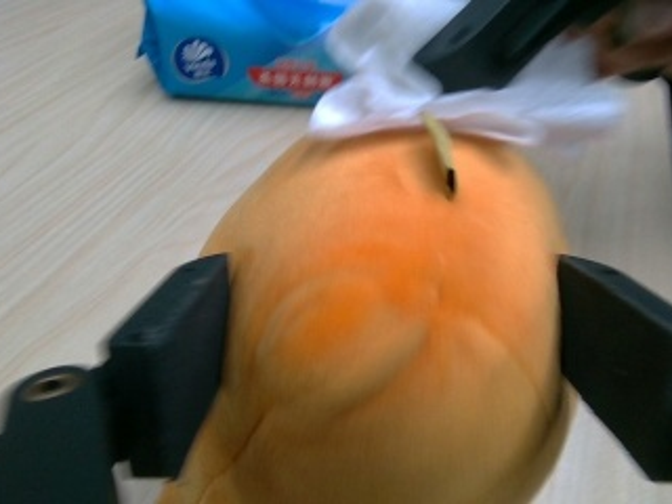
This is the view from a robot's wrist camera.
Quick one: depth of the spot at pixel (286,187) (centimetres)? Close to 9 cm.
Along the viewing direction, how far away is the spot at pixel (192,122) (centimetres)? 30 cm or so.
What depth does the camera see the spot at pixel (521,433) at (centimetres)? 8 cm or so.
